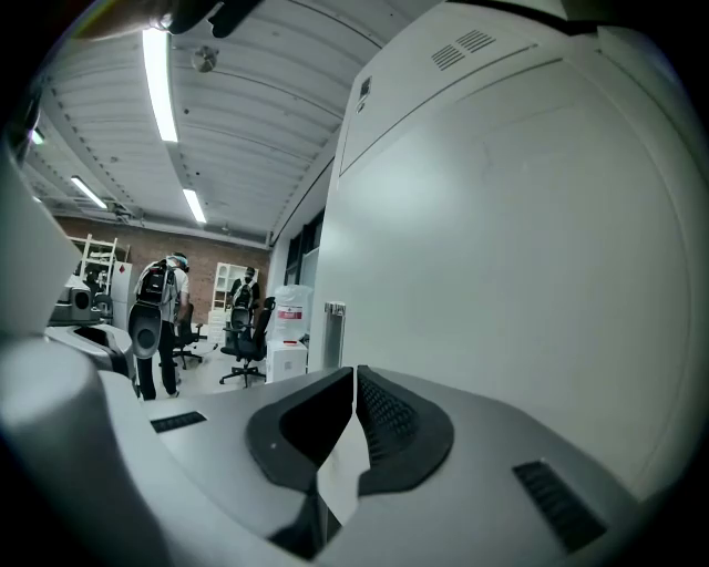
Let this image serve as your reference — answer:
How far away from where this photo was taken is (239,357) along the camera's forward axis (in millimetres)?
1813

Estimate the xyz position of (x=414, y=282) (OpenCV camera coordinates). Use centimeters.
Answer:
(3.4, -0.1, 9.3)

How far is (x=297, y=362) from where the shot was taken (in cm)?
121.9

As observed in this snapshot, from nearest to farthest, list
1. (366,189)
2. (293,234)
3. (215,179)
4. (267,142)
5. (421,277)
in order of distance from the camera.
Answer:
(421,277) → (366,189) → (267,142) → (215,179) → (293,234)

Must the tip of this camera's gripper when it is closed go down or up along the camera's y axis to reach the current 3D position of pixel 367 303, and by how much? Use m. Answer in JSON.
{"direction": "up", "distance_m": 0.039}

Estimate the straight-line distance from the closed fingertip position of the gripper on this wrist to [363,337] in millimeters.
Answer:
26

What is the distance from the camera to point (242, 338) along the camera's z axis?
204.4cm

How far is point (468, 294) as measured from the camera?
68 mm

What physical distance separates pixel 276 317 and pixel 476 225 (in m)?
1.413

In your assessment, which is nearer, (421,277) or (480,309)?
(480,309)

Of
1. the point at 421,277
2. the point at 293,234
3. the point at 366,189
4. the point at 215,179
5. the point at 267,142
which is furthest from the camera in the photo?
the point at 293,234

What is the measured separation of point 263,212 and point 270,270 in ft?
4.224

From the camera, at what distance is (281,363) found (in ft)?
3.750

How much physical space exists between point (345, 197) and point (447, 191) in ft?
0.430

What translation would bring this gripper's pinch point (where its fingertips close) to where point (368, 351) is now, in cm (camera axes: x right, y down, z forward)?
(1.6, -0.4, 1.1)

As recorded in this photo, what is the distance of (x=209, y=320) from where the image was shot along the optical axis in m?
2.967

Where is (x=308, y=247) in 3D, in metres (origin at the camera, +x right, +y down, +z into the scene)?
(-0.835, -0.663, 2.849)

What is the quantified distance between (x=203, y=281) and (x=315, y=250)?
3100 millimetres

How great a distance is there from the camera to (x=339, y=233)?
0.592ft

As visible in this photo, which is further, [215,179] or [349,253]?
[215,179]

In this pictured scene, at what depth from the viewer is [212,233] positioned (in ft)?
10.250

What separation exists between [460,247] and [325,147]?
2095 mm

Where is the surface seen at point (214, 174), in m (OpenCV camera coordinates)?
(-2.051, -1.607, 1.726)

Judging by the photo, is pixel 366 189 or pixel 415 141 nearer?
pixel 415 141

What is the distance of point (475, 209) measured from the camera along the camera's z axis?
67mm

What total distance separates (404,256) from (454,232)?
1.33 inches

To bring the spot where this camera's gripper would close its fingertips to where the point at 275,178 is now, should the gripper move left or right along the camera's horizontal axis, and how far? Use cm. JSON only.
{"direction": "left", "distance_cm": 114.1}
